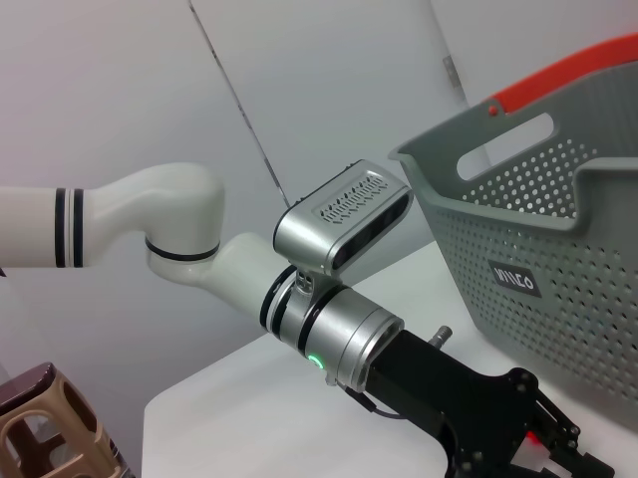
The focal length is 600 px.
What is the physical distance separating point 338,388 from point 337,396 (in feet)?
0.047

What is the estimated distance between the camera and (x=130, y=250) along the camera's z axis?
2.756 ft

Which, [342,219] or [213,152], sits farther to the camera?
[213,152]

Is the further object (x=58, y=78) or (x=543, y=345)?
(x=58, y=78)

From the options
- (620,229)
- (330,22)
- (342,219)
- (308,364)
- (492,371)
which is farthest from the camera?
(330,22)

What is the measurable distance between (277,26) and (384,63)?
153 millimetres

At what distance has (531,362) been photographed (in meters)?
0.474

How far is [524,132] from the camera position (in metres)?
0.818

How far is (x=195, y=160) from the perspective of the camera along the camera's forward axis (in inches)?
32.39

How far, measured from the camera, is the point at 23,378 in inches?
79.94

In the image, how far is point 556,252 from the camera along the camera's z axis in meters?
0.353

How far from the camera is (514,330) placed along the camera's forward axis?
470mm

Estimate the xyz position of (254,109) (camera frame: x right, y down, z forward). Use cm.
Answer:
(-9.5, -18.2, 81.9)

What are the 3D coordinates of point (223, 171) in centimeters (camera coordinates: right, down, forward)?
(-13.9, -9.9, 83.3)

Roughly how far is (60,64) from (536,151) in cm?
57.7

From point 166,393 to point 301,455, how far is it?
323 millimetres

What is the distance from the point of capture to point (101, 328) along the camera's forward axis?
0.862 m

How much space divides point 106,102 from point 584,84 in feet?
1.856

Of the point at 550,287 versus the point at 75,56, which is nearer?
the point at 550,287

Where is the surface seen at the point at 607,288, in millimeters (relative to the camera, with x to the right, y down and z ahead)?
(152, 24, 329)

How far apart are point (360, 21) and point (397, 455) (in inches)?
22.62

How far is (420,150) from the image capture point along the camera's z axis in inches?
21.95

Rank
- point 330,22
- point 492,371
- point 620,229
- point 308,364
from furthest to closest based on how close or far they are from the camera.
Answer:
1. point 330,22
2. point 308,364
3. point 492,371
4. point 620,229
